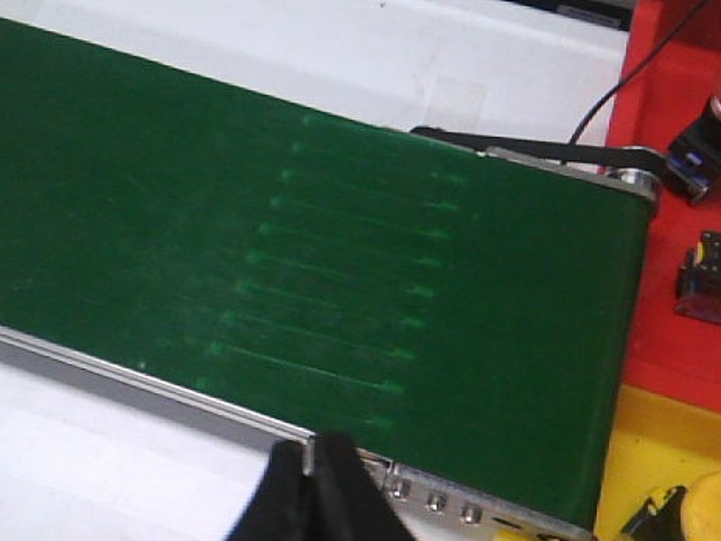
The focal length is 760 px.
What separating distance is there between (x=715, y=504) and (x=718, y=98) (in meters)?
0.190

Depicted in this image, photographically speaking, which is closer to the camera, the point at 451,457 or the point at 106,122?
the point at 451,457

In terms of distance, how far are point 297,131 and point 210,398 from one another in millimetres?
132

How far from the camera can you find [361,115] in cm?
44.9

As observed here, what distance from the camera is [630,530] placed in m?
0.337

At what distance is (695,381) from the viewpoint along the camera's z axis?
0.356 metres

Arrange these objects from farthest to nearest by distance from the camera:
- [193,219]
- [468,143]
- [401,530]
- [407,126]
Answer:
1. [407,126]
2. [468,143]
3. [193,219]
4. [401,530]

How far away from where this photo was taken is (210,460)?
1.176 feet

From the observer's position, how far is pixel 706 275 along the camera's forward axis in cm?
37.4

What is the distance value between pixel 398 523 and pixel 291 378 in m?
0.221

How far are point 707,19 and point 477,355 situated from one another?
0.910 feet

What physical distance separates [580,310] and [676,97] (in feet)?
0.667

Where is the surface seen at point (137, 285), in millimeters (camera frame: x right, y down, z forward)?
(-94, 6, 319)

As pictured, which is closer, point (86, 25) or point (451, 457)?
point (451, 457)

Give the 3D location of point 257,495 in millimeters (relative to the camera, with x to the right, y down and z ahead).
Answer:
(-13, 28, 93)

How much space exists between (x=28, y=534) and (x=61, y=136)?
7.20 inches

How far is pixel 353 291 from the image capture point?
32.4cm

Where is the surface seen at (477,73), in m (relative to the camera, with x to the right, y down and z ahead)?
(0.069, -0.117, 0.467)

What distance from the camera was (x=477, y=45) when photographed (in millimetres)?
476

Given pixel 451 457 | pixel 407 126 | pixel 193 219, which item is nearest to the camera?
pixel 451 457

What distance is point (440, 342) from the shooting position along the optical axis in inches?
12.43

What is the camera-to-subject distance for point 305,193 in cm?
34.3

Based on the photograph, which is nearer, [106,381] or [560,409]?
[560,409]
